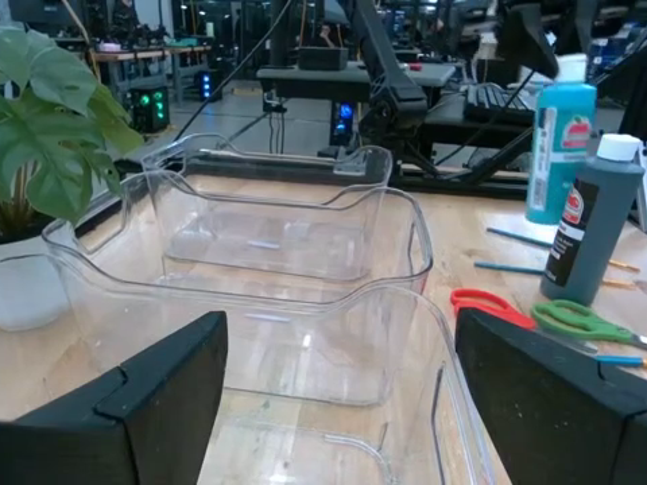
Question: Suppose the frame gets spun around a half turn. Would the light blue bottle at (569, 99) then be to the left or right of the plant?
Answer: Left.

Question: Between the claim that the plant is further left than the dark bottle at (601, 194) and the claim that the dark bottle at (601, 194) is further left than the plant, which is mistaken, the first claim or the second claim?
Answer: The second claim.

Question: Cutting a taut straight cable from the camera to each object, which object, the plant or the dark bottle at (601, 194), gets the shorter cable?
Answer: The plant.

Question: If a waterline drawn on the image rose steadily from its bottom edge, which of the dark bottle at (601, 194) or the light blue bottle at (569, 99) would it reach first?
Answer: The dark bottle.

